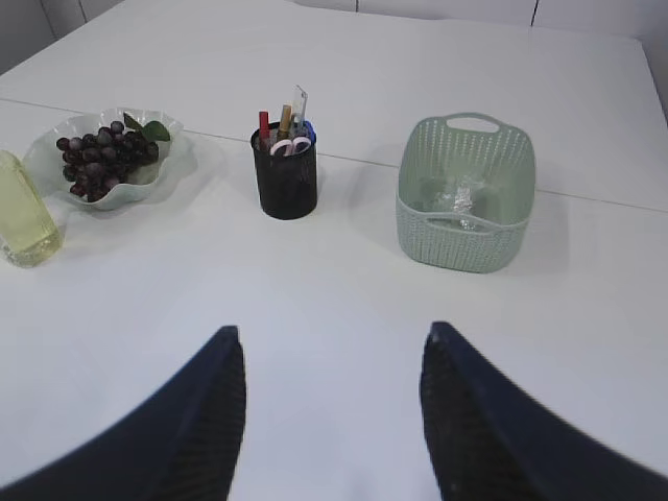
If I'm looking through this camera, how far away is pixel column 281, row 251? roughly 64.5 cm
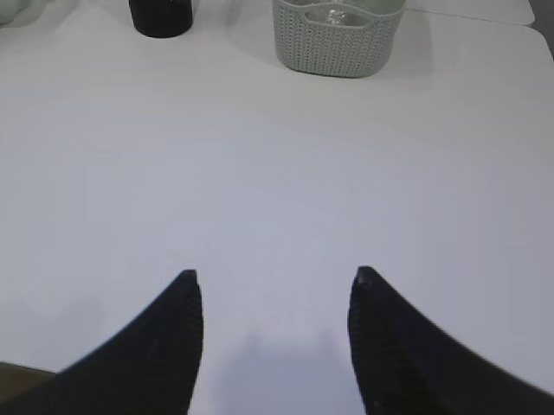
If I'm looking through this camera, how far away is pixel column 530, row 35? roughly 60.4 cm
